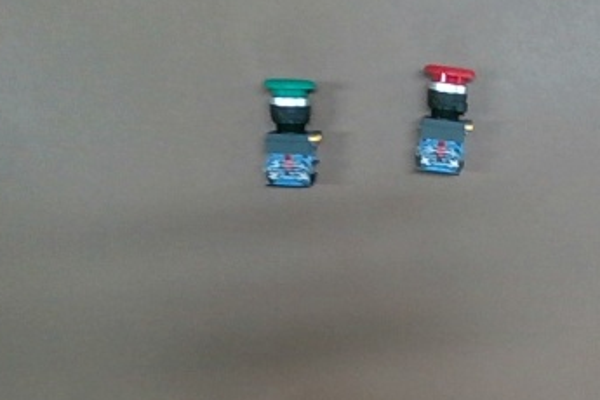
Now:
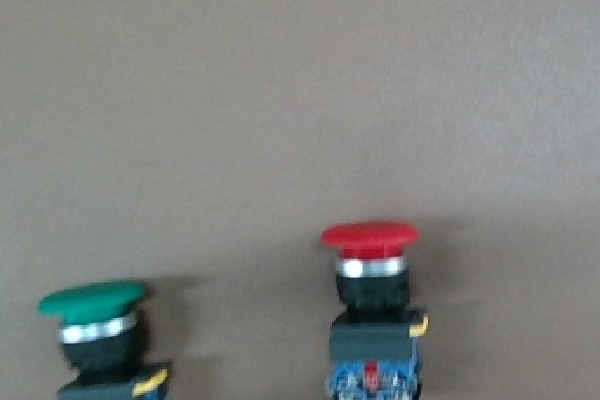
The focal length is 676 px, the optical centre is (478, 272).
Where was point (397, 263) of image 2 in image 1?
[463, 88]
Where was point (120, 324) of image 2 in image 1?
[304, 101]
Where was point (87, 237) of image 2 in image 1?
[286, 51]
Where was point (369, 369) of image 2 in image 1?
[440, 144]
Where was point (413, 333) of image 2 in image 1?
[466, 128]
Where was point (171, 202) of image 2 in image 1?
[337, 38]
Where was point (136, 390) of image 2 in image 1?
[309, 139]
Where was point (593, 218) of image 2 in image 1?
[570, 83]
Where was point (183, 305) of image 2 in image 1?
[334, 100]
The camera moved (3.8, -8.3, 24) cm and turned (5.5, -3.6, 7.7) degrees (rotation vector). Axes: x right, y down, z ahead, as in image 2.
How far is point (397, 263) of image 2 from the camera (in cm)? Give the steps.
Match in image 1: (463, 88)
Lens distortion: small
With the camera's turn undone = (463, 88) rotated by (-5.5, 3.6, -7.7) degrees = (486, 157)
Parallax in y = 157 - 263 = -106 px
Pixels from centre = 157 - 272 = -115 px
Depth = (focal length * move down - pixels from centre * move ahead) / parallax = (676 * (-8.3) - (-115) * 24) / (-106) = (-5610.8 - (-2760)) / (-106) = -2850.8 / (-106) = 26.9 cm
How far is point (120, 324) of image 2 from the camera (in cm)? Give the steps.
Match in image 1: (304, 101)
Lens distortion: small
With the camera's turn undone = (304, 101) rotated by (-5.5, 3.6, -7.7) degrees = (335, 191)
Parallax in x = 335 - 120 = 215 px
Pixels from centre = 335 - 478 = -143 px
Depth = (focal length * move right - pixels from centre * move ahead) / parallax = (676 * 3.8 - (-143) * 24) / 215 = (2568.8 - (-3432)) / 215 = 6000.8 / 215 = 27.9 cm
